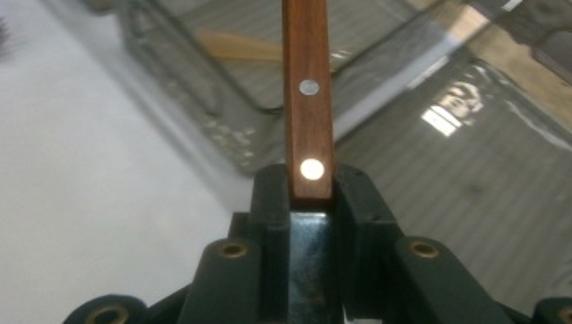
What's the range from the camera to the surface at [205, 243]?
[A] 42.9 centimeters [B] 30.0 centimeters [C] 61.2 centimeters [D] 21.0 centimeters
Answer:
D
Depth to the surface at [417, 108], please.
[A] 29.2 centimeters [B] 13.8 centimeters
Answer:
A
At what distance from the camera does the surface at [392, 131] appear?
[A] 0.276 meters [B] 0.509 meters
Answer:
A
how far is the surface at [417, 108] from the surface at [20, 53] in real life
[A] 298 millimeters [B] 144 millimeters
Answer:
A
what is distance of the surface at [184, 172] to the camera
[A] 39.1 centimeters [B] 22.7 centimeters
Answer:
B
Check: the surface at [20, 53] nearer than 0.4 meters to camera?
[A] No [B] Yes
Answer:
B
